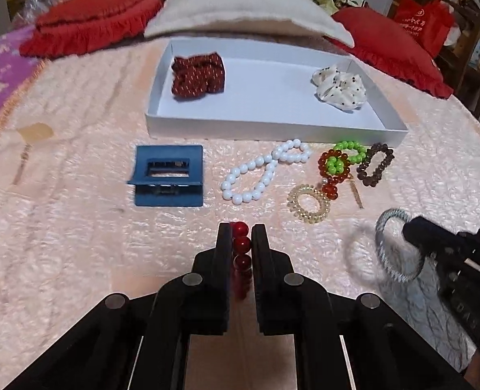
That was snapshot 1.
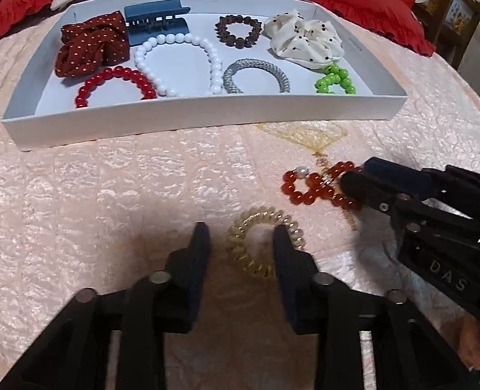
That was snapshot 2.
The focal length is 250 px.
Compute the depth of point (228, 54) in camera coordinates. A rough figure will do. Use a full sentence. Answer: The photo places point (228, 54) at a depth of 8 inches.
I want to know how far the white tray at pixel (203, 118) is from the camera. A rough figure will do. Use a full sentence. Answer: From the lens, the white tray at pixel (203, 118) is about 6 inches away.
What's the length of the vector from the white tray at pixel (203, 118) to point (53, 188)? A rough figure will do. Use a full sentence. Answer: Measured in 3D, the distance from the white tray at pixel (203, 118) to point (53, 188) is 4 inches.
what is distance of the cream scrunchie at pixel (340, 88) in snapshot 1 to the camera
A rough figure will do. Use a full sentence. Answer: The cream scrunchie at pixel (340, 88) in snapshot 1 appears at a camera distance of 13 inches.
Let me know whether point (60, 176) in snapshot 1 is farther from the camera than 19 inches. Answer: no
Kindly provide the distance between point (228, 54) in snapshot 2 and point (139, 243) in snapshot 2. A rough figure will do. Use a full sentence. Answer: Measured in 3D, the distance from point (228, 54) in snapshot 2 to point (139, 243) in snapshot 2 is 7 inches.
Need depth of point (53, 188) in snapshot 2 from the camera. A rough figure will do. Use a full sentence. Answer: The distance from the camera to point (53, 188) in snapshot 2 is 5 inches.
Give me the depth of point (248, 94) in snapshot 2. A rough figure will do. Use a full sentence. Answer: Seen from the camera, point (248, 94) in snapshot 2 lies at a depth of 6 inches.
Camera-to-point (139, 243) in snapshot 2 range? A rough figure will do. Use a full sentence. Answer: Looking through the camera, point (139, 243) in snapshot 2 is about 5 inches away.
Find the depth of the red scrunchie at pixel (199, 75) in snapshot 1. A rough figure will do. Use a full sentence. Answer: From the lens, the red scrunchie at pixel (199, 75) in snapshot 1 is about 11 inches away.
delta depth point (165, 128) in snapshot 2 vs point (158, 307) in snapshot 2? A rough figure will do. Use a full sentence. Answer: Subtracting the depth of point (158, 307) in snapshot 2 from that of point (165, 128) in snapshot 2 gives 3 inches.
